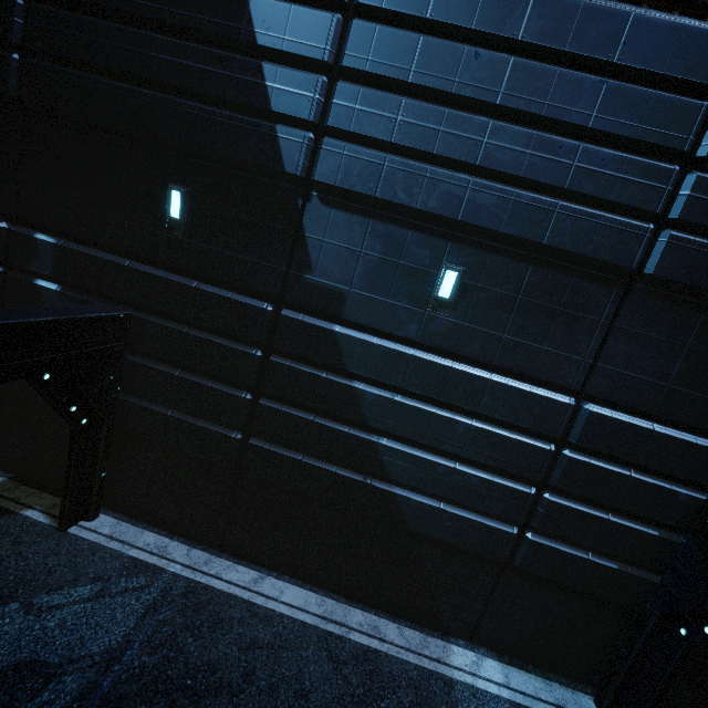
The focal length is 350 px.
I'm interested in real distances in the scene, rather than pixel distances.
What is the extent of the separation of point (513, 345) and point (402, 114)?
14.8ft

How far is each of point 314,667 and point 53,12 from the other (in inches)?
508

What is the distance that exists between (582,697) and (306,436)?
794 centimetres

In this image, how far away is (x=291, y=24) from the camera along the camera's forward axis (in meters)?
6.00

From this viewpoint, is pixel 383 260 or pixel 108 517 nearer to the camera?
pixel 383 260

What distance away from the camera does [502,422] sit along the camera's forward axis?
6.74m

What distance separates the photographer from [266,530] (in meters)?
8.02

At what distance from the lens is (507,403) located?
21.7 ft

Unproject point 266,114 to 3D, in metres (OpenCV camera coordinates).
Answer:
(-1.58, -4.31, 6.37)

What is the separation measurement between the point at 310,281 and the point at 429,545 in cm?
607

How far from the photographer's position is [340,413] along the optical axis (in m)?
7.08

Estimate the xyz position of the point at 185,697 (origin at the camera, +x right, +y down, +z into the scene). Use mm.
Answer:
(-2638, 5371, 5535)

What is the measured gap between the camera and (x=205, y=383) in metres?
7.38

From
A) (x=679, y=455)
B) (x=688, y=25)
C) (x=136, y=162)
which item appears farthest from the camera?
(x=136, y=162)

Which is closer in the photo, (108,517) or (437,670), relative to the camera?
(437,670)

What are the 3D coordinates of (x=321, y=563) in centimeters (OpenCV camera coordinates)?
(-74, 473, 798)

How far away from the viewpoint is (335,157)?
6273 millimetres

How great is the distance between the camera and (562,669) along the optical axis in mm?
7637

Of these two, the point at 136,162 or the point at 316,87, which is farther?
the point at 136,162

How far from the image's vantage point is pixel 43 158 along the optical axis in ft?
23.7

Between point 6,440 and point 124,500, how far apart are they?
3.27 meters

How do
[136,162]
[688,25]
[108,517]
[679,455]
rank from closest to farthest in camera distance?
1. [688,25]
2. [679,455]
3. [136,162]
4. [108,517]

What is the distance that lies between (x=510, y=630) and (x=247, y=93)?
11898 mm
